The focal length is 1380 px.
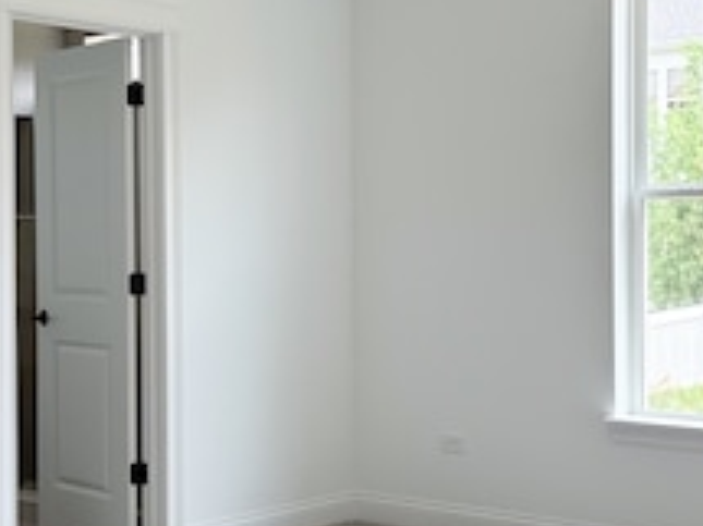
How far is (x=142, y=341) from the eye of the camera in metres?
5.41

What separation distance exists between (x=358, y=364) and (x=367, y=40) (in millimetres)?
1450

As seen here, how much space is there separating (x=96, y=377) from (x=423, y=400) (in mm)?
1428

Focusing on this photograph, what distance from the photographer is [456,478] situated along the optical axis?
5902mm

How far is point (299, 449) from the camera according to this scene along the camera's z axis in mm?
5962

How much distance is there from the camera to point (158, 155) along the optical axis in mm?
5346

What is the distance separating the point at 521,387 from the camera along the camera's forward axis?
5.71 meters

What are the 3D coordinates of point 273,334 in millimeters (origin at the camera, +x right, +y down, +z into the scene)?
(-336, 306, 5841)

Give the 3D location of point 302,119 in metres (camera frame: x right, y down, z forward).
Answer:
(-0.22, -0.62, 5.98)

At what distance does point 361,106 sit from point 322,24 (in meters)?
0.41

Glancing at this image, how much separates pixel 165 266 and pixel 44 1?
114cm

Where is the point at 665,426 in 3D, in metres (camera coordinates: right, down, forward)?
(1.19, 0.62, 5.31)

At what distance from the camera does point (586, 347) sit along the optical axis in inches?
217

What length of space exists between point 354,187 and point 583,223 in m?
1.16

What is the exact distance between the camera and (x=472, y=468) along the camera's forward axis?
586 centimetres

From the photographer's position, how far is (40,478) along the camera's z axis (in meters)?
5.91

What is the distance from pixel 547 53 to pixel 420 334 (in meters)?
1.32

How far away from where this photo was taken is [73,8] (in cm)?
492
